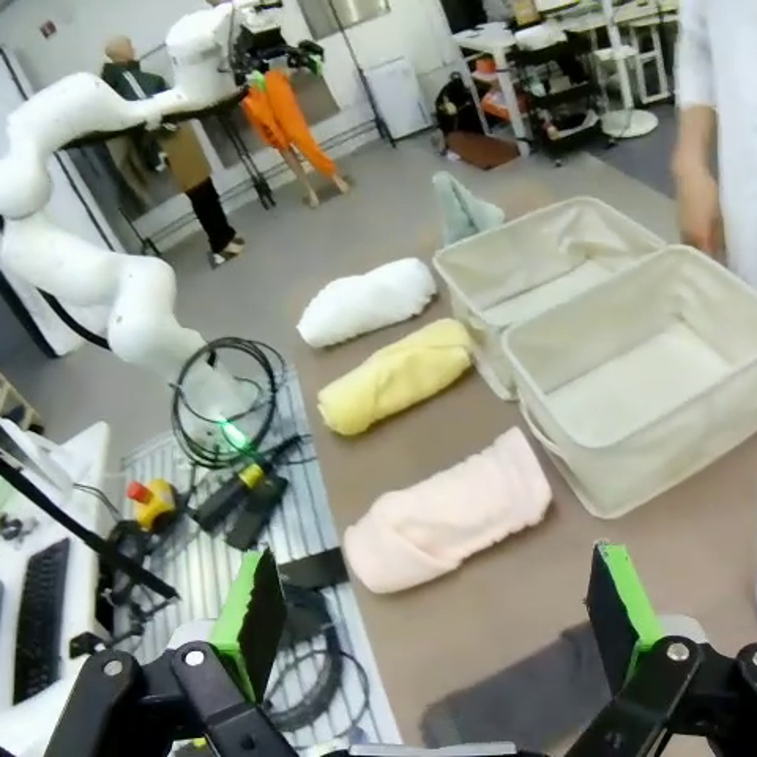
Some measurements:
Which way does the dark grey roll located at [527, 696] travel if it's shoved inward, toward the photo's middle, right or left?
Answer:
left
If a waterline drawn on the image rose steadily from its bottom edge, which of the pink roll located at [448, 513] or the dark grey roll located at [527, 696] would it reach first?
Answer:
the dark grey roll
